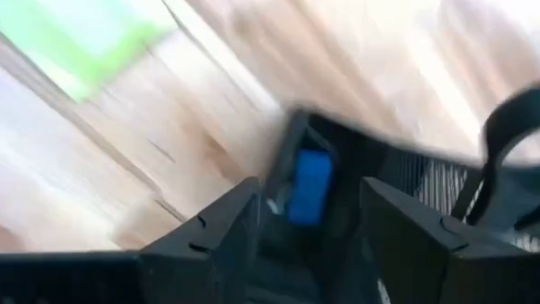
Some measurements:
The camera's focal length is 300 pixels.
<question>Give the horizontal offset in the image from the fingertips to the grey scissors handle located at 530,146.</question>
<answer>7.1 inches to the right</answer>
<question>How far past the fingertips, in the pointing direction, is the grey scissors handle located at 530,146?</question>
<answer>4.8 inches</answer>
